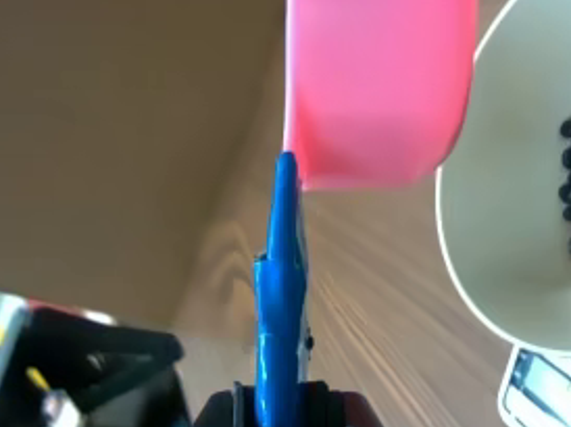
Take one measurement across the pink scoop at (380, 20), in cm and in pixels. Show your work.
True size: about 3.3 cm
Opposite edges: (288, 16), (474, 25)
Size in the image = sqrt((474 - 288)^2 + (25 - 16)^2) = 186 px
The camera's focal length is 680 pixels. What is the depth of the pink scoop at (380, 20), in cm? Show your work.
Depth = focal length * true size / size in the image = 680 * 3.3 / 186 = 12.1 cm
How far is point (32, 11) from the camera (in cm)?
89.9
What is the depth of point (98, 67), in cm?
93.9
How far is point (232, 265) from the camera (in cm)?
86.5
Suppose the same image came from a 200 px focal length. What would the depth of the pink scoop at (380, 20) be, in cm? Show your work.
Depth = focal length * true size / size in the image = 200 * 3.3 / 186 = 3.5 cm
